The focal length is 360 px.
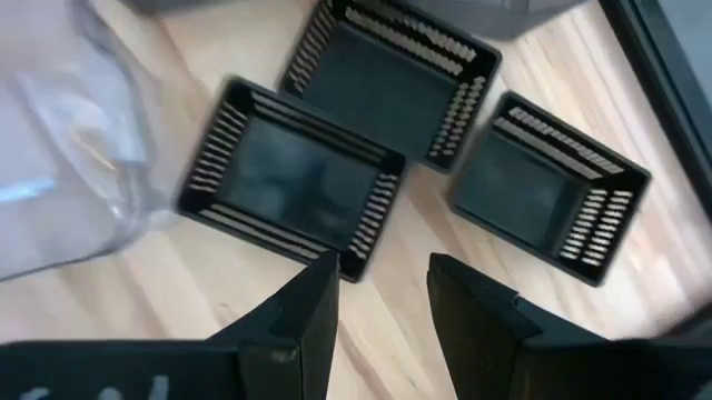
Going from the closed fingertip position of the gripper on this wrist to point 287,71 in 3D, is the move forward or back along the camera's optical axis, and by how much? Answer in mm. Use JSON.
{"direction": "forward", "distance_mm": 171}

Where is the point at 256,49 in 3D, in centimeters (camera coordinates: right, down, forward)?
(-8.9, -13.9, 32.7)

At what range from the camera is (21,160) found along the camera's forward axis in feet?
0.995

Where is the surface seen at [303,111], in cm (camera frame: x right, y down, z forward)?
(-3.9, -7.0, 28.1)

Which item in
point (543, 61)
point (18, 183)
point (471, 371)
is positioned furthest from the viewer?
point (543, 61)

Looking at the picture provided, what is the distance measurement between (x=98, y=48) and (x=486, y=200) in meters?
0.381

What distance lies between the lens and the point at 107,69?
31.2cm

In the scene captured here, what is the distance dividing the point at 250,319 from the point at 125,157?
31.5 centimetres

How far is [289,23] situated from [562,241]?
1.118ft

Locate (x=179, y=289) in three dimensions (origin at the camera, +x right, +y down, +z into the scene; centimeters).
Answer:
(-15.5, 7.9, 31.9)

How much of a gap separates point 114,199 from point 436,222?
293 millimetres

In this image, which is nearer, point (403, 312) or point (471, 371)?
point (471, 371)

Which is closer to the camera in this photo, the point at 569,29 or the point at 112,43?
the point at 112,43

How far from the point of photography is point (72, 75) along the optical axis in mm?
308

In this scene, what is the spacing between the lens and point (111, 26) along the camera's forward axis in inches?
12.28

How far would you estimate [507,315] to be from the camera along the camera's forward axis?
66 mm

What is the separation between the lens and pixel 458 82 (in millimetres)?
342

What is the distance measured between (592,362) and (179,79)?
35.6 centimetres

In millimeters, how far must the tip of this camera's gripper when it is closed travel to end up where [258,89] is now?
209

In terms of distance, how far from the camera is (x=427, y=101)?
34.6cm

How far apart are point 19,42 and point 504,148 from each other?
1.460ft

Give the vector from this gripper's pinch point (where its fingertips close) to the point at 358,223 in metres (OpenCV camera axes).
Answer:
(-0.006, 0.002, 0.229)

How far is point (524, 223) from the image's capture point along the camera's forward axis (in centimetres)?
35.9

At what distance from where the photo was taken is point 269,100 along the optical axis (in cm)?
28.2

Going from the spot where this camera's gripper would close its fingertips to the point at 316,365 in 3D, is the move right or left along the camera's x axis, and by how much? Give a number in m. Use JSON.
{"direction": "left", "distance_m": 0.018}

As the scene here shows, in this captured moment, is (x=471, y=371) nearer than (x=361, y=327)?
Yes

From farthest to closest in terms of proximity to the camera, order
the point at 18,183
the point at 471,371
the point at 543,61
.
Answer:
the point at 543,61
the point at 18,183
the point at 471,371
